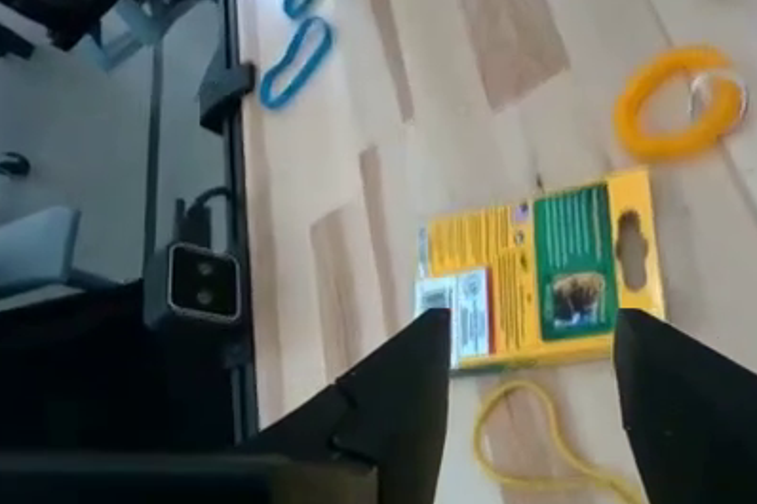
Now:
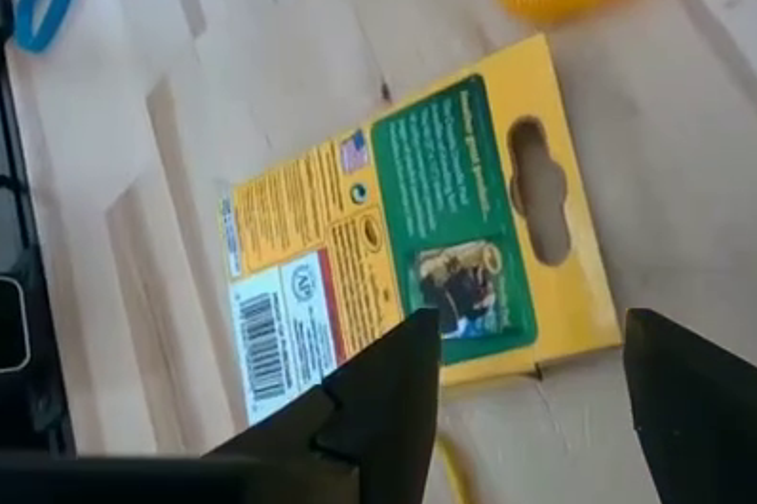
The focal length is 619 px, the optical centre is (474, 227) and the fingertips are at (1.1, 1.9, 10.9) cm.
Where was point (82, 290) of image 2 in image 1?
[282, 275]
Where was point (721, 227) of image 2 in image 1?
[729, 286]
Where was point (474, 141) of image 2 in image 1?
[597, 218]
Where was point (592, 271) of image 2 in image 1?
[656, 296]
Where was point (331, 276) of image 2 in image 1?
[493, 284]
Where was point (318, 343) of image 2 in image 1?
[477, 322]
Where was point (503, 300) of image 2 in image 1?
[602, 307]
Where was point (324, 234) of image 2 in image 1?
[491, 258]
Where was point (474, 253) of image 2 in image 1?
[588, 279]
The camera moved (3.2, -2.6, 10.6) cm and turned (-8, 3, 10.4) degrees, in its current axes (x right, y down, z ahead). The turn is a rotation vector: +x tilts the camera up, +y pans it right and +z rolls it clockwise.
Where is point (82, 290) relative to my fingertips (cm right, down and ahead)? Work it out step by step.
Match in image 1: (282, 275)
Lens distortion: small
With the camera's turn undone = (282, 275) rotated by (8, -3, -10.4) degrees = (251, 226)
Disparity in x = 251 - 82 = 169 px
Pixels from centre = 251 - 474 = -223 px
Depth = (focal length · move right - pixels from centre · move ahead) / disparity = (619 · 3.2 - (-223) · 10.6) / 169 = (1980.8 - (-2363.8)) / 169 = 4344.6 / 169 = 25.7 cm
Right of the camera = (x - centre x) · depth / focal length = (82 - 474) · 25.7 / 619 = -16.3 cm
Down from the camera = (y - centre y) · depth / focal length = (290 - 227) · 25.7 / 619 = 2.6 cm
From the fingertips = (right, down, depth) - fingertips = (-16.3, 2.6, 25.7) - (1.1, 1.9, 10.9) = (-17.4, 0.7, 14.8) cm
Between the fingers? no
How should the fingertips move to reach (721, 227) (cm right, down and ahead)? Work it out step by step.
Match in image 1: (729, 286)
Lens distortion: small
With the camera's turn undone = (729, 286) rotated by (8, -3, -10.4) degrees = (691, 156)
Disparity in y = 156 - 227 = -71 px
Pixels from centre = 156 - 227 = -71 px
Depth = (focal length · move down - pixels from centre · move ahead) / disparity = (619 · (-2.6) - (-71) · 10.6) / (-71) = (-1609.4 - (-752.6)) / (-71) = -856.8 / (-71) = 12.1 cm
Right of the camera = (x - centre x) · depth / focal length = (721 - 474) · 12.1 / 619 = 4.8 cm
Down from the camera = (y - centre y) · depth / focal length = (227 - 227) · 12.1 / 619 = 0.0 cm
From the fingertips = (right, down, depth) - fingertips = (4.8, 0.0, 12.1) - (1.1, 1.9, 10.9) = (3.7, -1.9, 1.2) cm
Between the fingers? no
